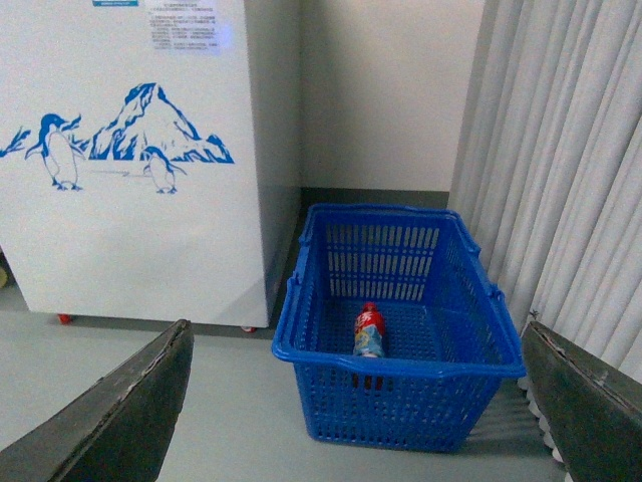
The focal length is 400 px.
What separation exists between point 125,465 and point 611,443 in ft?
0.30

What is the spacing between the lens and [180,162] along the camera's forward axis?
2.078 ft

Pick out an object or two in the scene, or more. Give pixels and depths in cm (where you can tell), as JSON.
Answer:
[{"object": "drink", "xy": [370, 332], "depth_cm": 79.7}, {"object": "blue basket", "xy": [396, 367]}]

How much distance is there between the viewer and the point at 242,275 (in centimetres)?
74.6

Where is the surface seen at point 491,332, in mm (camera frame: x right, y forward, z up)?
(249, 584, -128)

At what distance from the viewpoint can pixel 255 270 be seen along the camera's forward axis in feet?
2.43

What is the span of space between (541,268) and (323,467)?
19.62 inches

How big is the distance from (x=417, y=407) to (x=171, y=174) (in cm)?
52.8

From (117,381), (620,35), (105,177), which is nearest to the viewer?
(117,381)

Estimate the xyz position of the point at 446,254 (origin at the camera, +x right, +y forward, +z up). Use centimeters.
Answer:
(26.4, 84.1, -1.8)

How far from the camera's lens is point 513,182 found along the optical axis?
0.76 metres

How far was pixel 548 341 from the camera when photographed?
0.09 metres

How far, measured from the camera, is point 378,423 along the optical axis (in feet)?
2.07

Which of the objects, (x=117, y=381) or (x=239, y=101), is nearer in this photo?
(x=117, y=381)

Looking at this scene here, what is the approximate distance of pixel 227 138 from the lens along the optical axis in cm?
61.1

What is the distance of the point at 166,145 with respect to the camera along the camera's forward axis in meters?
0.62

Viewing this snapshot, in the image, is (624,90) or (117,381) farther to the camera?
(624,90)

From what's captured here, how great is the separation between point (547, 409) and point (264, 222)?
0.65 m
